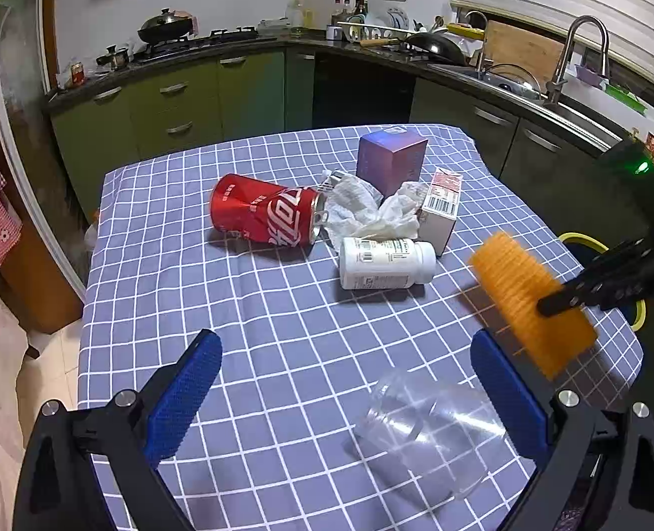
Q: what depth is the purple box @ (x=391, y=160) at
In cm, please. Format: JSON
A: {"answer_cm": 34.0}
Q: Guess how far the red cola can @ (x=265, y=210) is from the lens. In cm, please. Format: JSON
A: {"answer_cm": 28.6}
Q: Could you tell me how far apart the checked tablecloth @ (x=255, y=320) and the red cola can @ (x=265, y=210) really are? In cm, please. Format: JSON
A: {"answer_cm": 10.3}
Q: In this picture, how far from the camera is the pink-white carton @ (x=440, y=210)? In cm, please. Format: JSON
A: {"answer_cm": 29.6}
